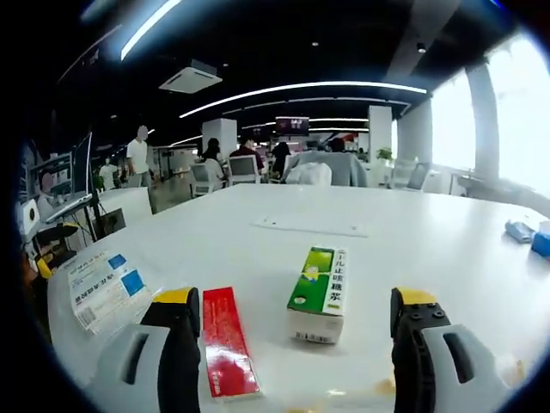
Give the depth of pixel (381, 224) relative to the camera. Give it in cm.
45.0cm
Pixel (434, 153) and pixel (145, 260): which of them is farther from the lens?
Pixel (434, 153)
Camera distance of pixel (415, 221), in cm?
45.2cm
depth of pixel (366, 298)
Give it in cm.
20.9cm
Depth of pixel (447, 212) from the viewer, in cm?
51.3cm
I want to know how far pixel (434, 153) is from pixel (145, 260). Give it in cm.
494.7cm
